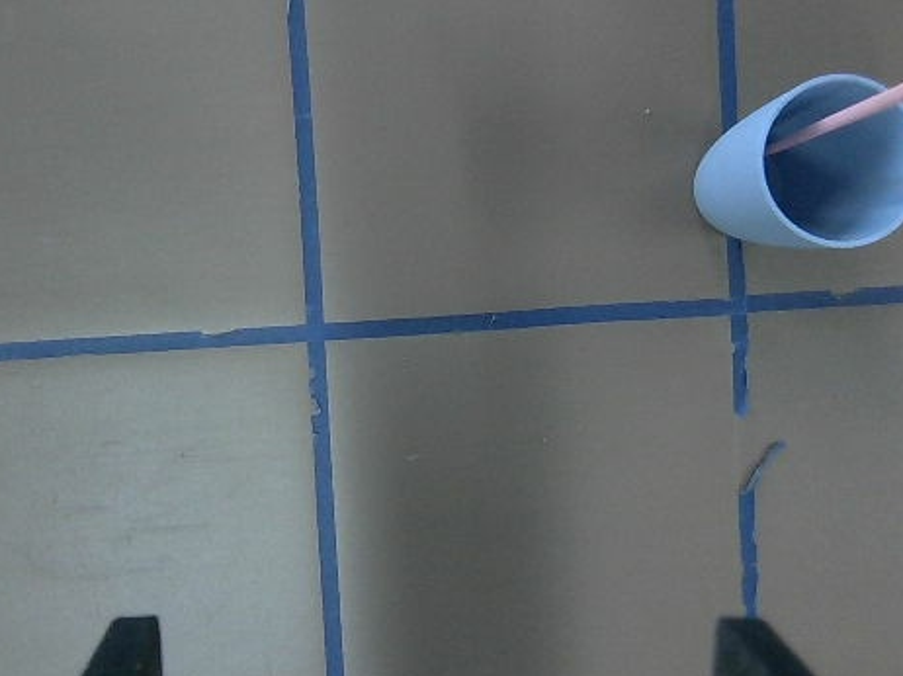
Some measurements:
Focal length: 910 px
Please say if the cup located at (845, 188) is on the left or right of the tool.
right
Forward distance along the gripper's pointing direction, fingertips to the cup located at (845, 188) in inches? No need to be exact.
13
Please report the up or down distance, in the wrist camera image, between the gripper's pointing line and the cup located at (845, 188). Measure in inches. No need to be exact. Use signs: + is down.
-3
